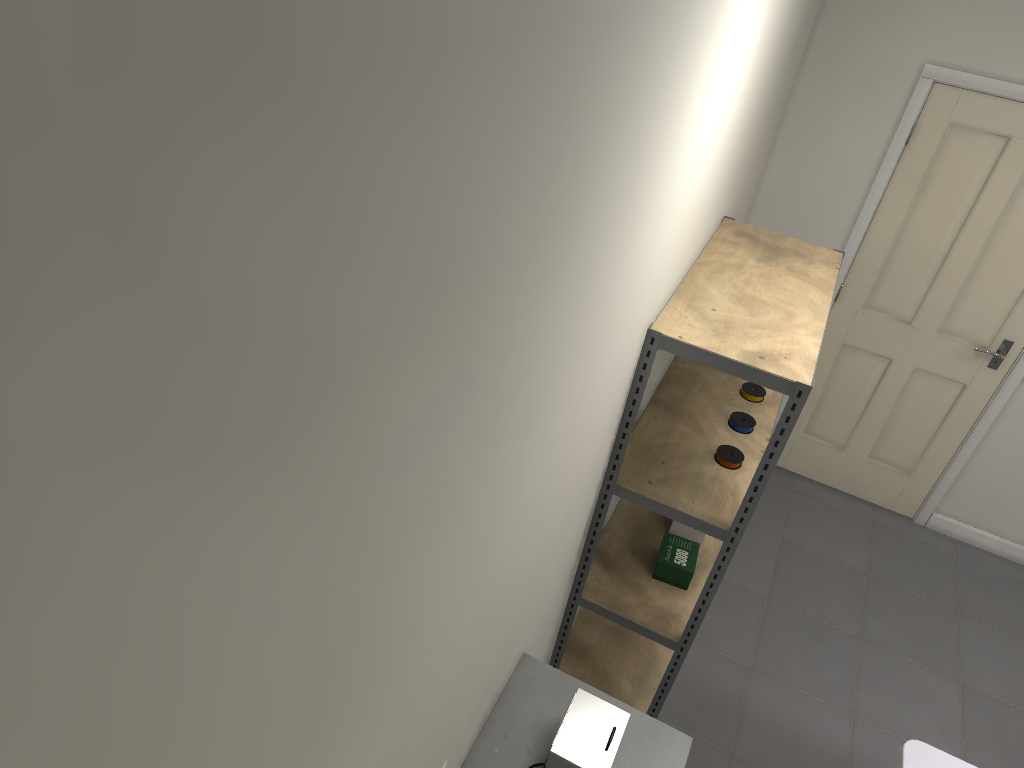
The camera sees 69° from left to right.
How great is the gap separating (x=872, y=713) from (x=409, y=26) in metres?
3.206

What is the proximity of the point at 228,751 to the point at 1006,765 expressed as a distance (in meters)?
3.234

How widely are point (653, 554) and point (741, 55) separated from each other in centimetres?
161.6

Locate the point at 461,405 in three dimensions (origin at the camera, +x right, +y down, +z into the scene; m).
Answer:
(-0.053, 0.022, 0.775)

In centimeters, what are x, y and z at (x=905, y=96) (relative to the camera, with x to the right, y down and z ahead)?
(156.7, -114.5, 296.9)

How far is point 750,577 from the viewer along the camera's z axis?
11.025ft

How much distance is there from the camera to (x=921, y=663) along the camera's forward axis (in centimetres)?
311.0

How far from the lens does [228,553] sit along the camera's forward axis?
18.56 inches

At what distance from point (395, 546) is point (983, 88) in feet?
10.214

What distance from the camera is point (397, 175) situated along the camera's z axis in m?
0.492

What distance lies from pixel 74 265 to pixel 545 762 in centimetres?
160.8

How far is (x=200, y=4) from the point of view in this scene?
303 mm

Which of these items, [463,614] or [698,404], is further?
[698,404]

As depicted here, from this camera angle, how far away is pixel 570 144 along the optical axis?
0.789 m

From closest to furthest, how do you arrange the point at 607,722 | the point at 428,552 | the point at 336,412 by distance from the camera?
1. the point at 336,412
2. the point at 428,552
3. the point at 607,722

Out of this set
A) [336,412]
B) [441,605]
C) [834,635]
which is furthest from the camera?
[834,635]

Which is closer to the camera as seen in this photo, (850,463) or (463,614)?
(463,614)

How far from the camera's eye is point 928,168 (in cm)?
306.5

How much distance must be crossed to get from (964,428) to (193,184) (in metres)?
3.909

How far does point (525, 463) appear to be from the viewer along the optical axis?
1.144 metres

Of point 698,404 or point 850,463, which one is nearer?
point 698,404

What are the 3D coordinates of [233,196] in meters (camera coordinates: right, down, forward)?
(-0.135, -0.091, 0.360)

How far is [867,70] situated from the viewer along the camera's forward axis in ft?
9.782
